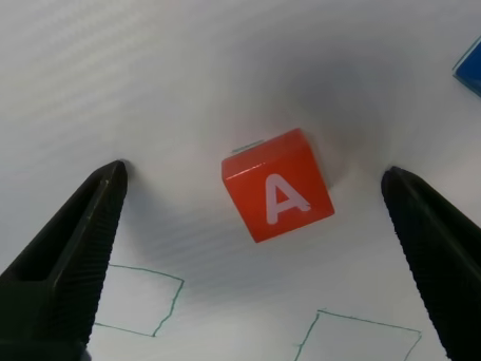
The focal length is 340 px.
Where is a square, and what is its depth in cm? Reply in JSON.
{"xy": [141, 290], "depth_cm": 15.1}
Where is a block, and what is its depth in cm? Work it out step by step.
Position in the image: (272, 179)
Edge pixels: (234, 204), (318, 169)
Apparent span = sqrt((318 - 234)^2 + (204 - 169)^2) = 91 px
True span ≈ 2.9 cm
Distance = focal length * true span / apparent span = 340 * 2.9 / 91 = 10.8 cm
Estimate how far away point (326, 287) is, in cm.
15.2
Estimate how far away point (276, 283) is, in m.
0.15
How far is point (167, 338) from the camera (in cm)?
16.5
